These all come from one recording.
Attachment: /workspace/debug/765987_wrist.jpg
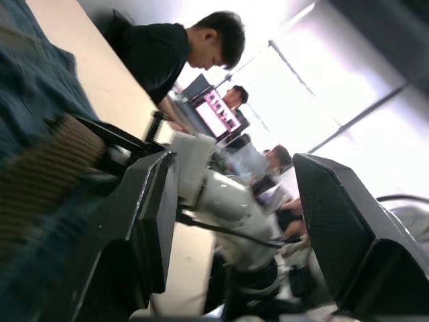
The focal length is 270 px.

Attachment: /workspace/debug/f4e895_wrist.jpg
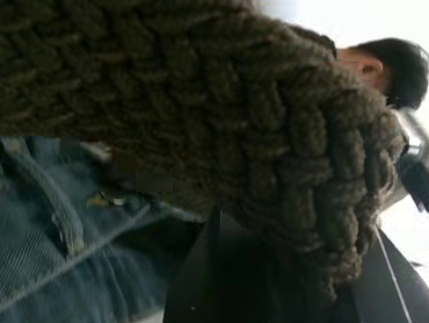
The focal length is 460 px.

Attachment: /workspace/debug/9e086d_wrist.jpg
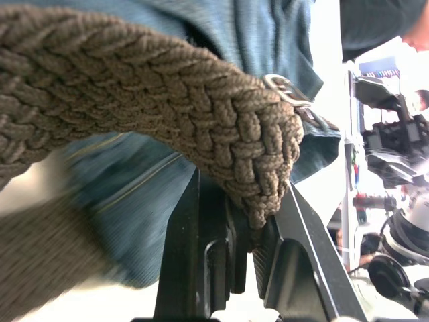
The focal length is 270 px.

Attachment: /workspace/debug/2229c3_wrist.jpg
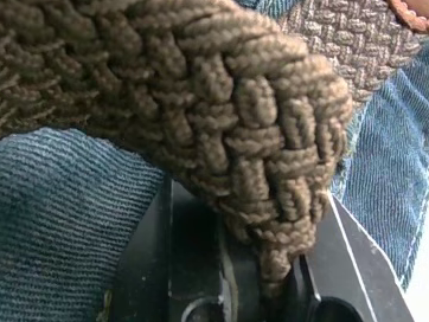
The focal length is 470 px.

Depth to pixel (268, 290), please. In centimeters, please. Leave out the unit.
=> 6.5
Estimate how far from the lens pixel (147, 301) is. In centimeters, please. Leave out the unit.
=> 5.9
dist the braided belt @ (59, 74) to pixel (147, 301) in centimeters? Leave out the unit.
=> 3.1
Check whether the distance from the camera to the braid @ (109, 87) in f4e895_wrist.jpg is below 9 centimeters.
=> yes
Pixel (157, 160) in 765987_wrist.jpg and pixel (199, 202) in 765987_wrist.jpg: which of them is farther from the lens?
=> pixel (199, 202) in 765987_wrist.jpg
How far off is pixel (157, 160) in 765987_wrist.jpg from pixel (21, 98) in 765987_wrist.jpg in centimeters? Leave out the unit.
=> 29.9
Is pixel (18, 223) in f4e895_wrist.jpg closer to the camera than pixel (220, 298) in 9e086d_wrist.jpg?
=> no
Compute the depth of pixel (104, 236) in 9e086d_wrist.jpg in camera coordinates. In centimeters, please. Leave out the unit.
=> 11.0
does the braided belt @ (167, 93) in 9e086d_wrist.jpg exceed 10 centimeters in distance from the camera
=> no
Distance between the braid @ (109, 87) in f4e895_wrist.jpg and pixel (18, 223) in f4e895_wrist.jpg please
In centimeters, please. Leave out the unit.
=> 15.2
